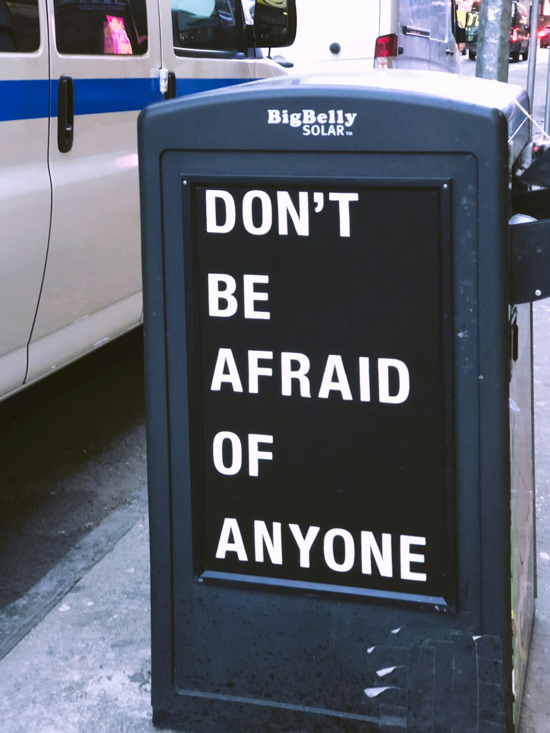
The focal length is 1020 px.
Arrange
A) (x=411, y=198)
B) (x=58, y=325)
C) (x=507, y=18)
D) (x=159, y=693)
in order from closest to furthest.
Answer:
(x=411, y=198) < (x=159, y=693) < (x=58, y=325) < (x=507, y=18)

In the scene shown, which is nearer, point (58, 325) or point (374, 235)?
point (374, 235)

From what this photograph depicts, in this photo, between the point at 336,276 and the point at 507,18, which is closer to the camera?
the point at 336,276

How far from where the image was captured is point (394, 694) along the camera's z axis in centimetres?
217

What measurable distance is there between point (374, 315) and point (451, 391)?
0.70 feet

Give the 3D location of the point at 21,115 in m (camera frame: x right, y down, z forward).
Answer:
(-0.84, -0.83, 3.36)

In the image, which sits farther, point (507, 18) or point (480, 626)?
point (507, 18)

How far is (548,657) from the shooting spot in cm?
264

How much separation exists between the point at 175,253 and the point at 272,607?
788 mm

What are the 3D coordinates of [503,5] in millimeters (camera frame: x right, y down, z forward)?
(1508, -2384, 6738)

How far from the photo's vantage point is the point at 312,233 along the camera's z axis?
2.03 metres

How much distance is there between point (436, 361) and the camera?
2012mm

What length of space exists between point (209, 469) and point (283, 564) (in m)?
0.26

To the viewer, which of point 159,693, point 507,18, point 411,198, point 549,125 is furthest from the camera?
point 549,125

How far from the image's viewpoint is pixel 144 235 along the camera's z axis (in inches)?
84.1

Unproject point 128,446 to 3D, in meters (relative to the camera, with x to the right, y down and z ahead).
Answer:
(-0.64, 0.35, 4.45)

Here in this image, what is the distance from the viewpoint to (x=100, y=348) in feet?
19.2

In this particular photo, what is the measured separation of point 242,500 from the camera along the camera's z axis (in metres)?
2.19

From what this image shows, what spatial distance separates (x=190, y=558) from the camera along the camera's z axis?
2242 mm

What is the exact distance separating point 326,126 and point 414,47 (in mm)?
7847

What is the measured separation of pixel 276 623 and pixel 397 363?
2.10 ft

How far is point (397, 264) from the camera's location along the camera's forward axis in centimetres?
199

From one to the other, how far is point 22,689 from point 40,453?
1.91 meters
